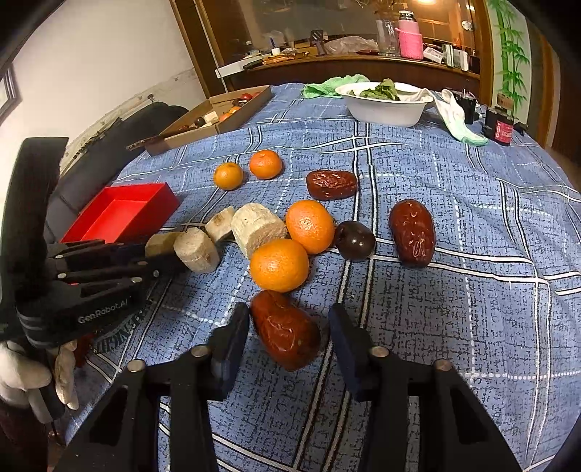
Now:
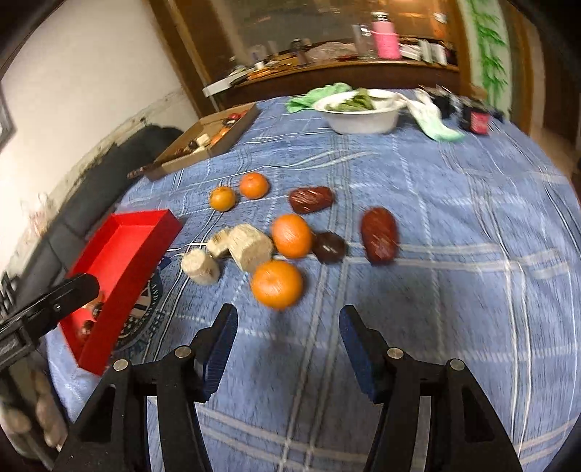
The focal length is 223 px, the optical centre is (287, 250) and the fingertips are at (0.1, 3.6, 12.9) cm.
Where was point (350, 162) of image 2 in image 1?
[374, 151]
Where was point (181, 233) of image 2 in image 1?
[178, 211]
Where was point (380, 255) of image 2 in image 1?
[416, 256]
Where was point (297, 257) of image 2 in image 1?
[316, 249]
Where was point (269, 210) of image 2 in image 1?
[282, 193]
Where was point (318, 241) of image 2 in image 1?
[343, 233]
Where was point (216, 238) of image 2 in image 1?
[218, 219]
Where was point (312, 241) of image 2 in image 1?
[334, 232]
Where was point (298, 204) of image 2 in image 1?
[318, 188]
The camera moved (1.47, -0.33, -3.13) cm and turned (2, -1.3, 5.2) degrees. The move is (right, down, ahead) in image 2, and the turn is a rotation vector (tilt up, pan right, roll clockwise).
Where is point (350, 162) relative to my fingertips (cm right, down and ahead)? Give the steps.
Match in image 1: (374, 151)
Lens distortion: too large to triangulate
Depth ≈ 24.8 cm
Right of the camera ≈ 7.7 cm
Down from the camera ≈ -10.6 cm
Offset = (right, down, depth) - fingertips = (7.7, -10.6, 24.8) - (0.1, 3.6, 12.9) = (7.6, -14.2, 11.9) cm
Between the fingers? no
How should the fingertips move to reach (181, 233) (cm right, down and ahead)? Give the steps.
Match in image 1: (178, 211)
Lens distortion: too large to triangulate
Depth ≈ 27.5 cm
Right of the camera ≈ -14.2 cm
Down from the camera ≈ -2.3 cm
Offset = (right, down, depth) - fingertips = (-14.2, -2.3, 27.5) - (0.1, 3.6, 12.9) = (-14.3, -5.9, 14.6) cm
Between the fingers? no
